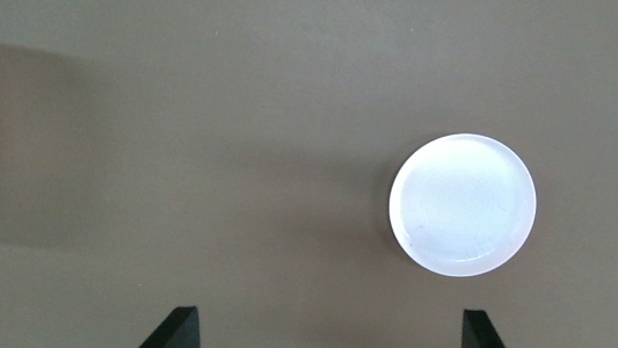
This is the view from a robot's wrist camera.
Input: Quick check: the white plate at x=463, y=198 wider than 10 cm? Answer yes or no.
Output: yes
